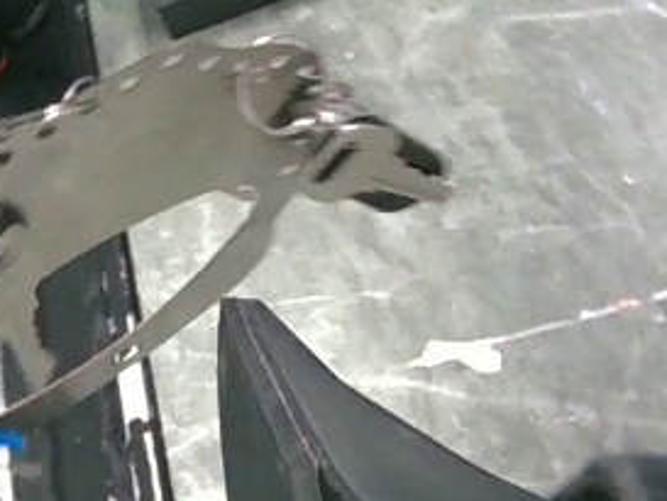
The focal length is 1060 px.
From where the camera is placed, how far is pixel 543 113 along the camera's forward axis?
18.22 inches

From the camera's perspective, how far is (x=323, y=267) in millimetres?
448

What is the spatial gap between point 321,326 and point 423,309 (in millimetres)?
41

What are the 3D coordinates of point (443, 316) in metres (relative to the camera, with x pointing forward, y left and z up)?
(0.431, -0.040, -0.025)

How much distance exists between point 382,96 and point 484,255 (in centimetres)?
8.9

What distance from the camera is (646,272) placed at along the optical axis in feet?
1.402

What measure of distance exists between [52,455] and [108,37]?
21.2 centimetres

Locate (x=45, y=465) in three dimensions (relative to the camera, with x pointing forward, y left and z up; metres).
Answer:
(0.427, 0.119, -0.089)

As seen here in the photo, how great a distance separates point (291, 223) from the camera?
0.458 m

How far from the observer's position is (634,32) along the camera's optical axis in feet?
1.552

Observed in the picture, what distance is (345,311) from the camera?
17.24 inches

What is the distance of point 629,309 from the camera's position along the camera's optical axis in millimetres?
422

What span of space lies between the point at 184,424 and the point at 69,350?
2.45 inches

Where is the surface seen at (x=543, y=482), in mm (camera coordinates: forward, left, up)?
(400, -72, -82)

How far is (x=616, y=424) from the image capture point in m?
0.405

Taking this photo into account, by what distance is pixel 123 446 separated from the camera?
427 mm
